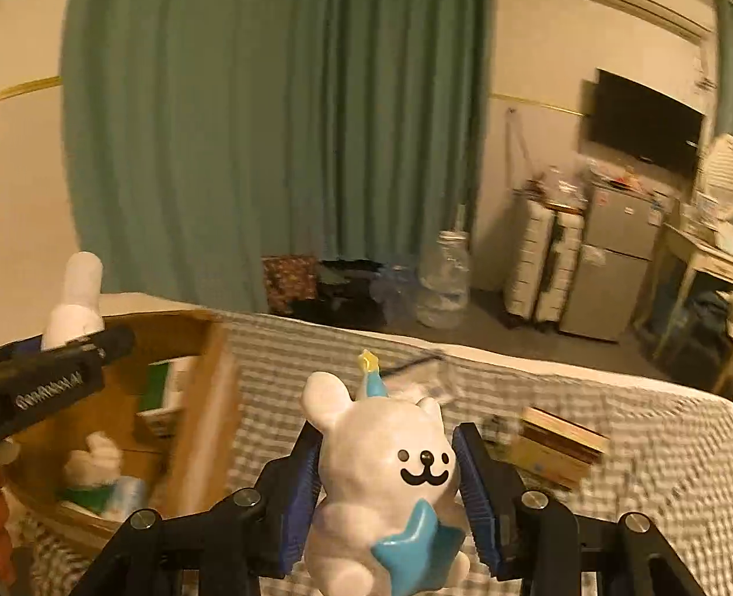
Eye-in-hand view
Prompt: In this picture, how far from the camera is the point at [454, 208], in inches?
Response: 76.5 inches

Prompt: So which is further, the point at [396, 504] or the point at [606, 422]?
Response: the point at [606, 422]

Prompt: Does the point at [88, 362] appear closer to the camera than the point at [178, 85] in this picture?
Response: yes

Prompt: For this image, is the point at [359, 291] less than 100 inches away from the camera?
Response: yes

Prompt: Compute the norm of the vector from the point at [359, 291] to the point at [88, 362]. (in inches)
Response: 67.5 inches

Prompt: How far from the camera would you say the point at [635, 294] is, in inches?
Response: 56.2 inches

